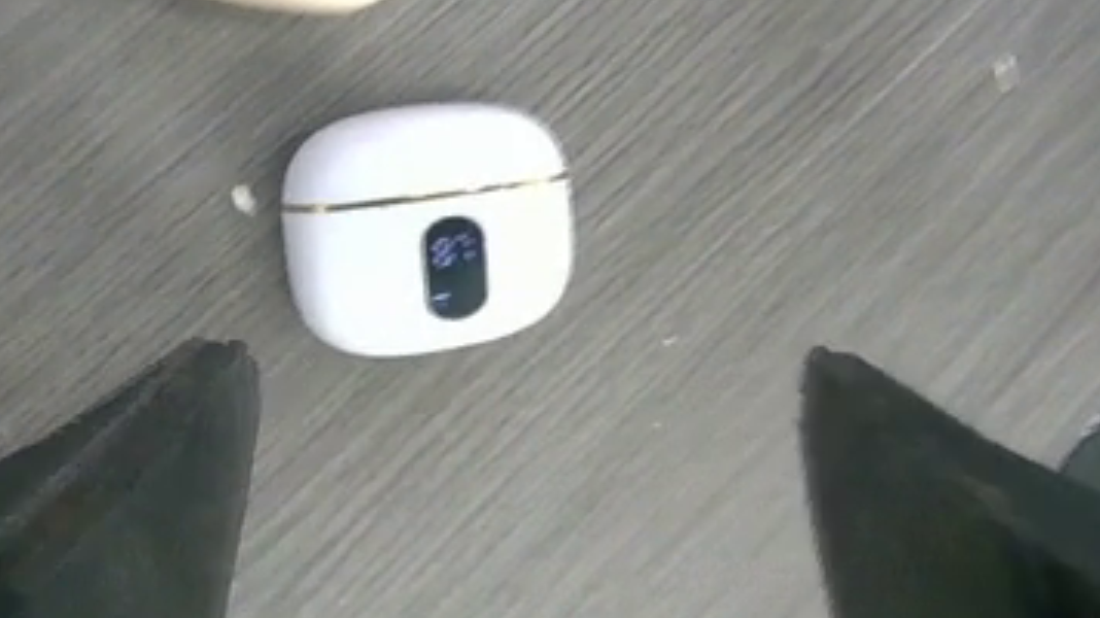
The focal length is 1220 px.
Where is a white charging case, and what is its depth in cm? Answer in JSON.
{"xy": [431, 233], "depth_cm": 21.4}
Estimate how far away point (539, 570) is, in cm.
25.6
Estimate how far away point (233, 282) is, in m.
0.224
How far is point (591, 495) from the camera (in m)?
0.260
